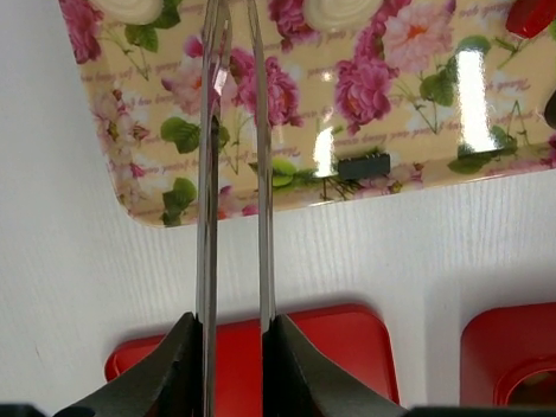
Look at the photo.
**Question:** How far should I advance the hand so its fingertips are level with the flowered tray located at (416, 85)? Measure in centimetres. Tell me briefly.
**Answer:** Something like 13.5 centimeters.

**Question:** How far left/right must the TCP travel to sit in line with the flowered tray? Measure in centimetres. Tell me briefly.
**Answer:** It comes to 9.0 centimeters right.

